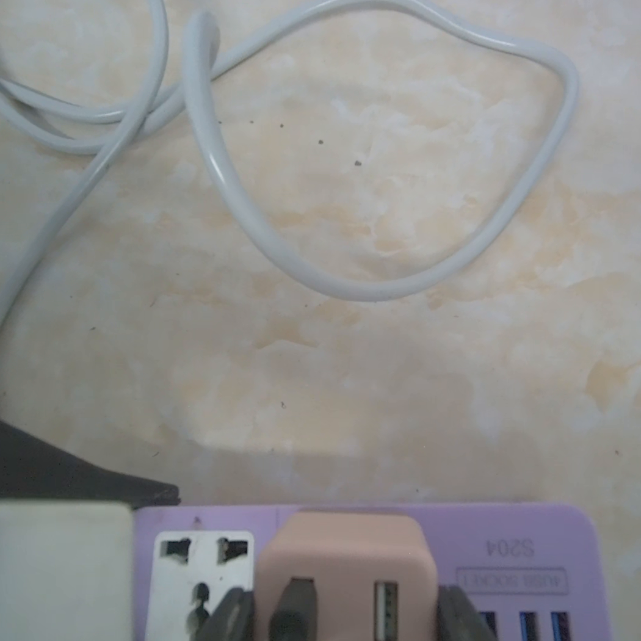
To aim the arm at the pale pink plug block, jog it 0.0 centimetres to the right and 1.5 centimetres up.
Laterally, the short lilac power strip lies away from the gripper tips by 5.2 centimetres to the right.
To be level with the short lilac power strip, the gripper must still advance 1.7 centimetres.
